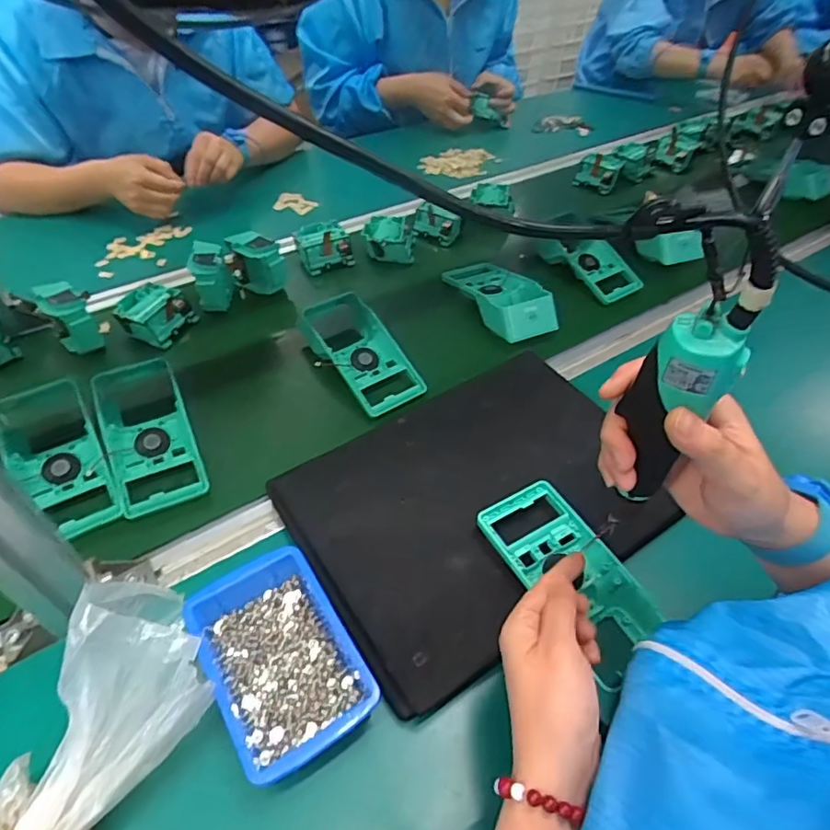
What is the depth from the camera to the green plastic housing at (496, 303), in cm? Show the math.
Opposite edges: (442, 273), (558, 328)
Real span across the line of sight ≈ 17.9 cm
Span in pixels = √((558 − 442)² + (328 − 273)²) = 128 px
Focal length ≈ 550 px
Distance from the camera = focal length × real span / span in pixels = 550 × 17.9 / 128 = 76.9 cm
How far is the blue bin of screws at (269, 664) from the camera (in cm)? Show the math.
Opposite edges: (224, 575), (324, 752)
Real span across the line of sight ≈ 15.8 cm
Span in pixels = √((324 − 224)² + (752 − 575)²) = 203 px
Distance from the camera = focal length × real span / span in pixels = 550 × 15.8 / 203 = 42.8 cm
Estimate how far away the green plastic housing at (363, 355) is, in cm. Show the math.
Opposite edges: (321, 302), (399, 407)
Real span across the line of sight ≈ 16.4 cm
Span in pixels = √((399 − 321)² + (407 − 302)²) = 131 px
Distance from the camera = focal length × real span / span in pixels = 550 × 16.4 / 131 = 68.9 cm
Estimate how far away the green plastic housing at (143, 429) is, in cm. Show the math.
Opposite edges: (127, 365), (169, 507)
Real span across the line of sight ≈ 15.7 cm
Span in pixels = √((169 − 127)² + (507 − 365)²) = 148 px
Distance from the camera = focal length × real span / span in pixels = 550 × 15.7 / 148 = 58.3 cm
